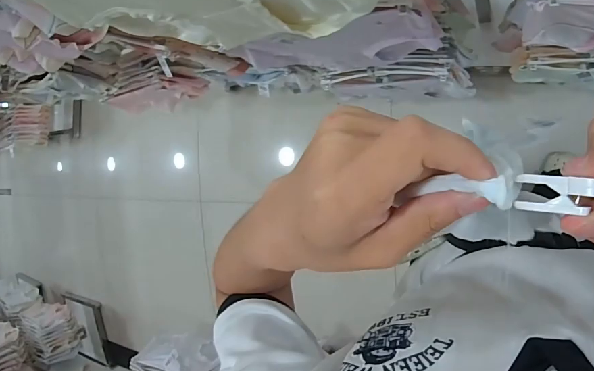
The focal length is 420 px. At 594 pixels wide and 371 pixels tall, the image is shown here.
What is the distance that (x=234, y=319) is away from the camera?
0.290 meters

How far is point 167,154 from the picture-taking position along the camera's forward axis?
1.712 metres

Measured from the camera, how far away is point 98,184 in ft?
6.618

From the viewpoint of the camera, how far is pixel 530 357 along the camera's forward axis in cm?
18.2

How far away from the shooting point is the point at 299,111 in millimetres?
1604
